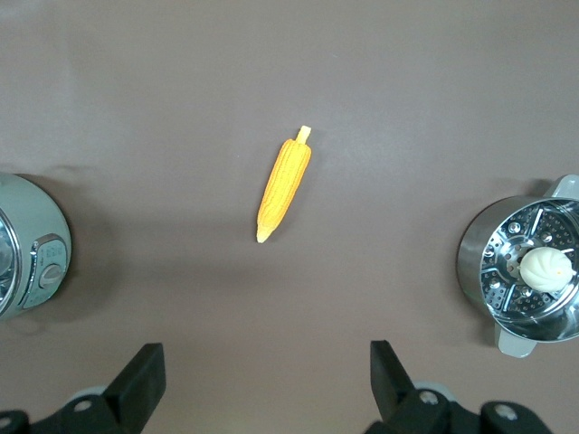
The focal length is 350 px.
How far back from the lens is the pot at 479,251? A rough figure will do. 568 millimetres
How far back from the lens is point 304,116? A rough figure will do. 604 millimetres
How far back from the lens is the corn at 284,186? A rough figure will do. 580 millimetres
How far back from the lens is point 61,203? A rough figure will do. 620 millimetres
How far back from the lens is point 452,175? A rough figure will do. 615 millimetres
How far back from the lens is point 371,402? A rough figure will do. 666 millimetres
Length of the straight line joining the pot at 479,251 and the corn at 284,186? A rough figure will do. 337 millimetres
I'd like the distance from the camera to point 94,79. A rough figure will do. 596 millimetres
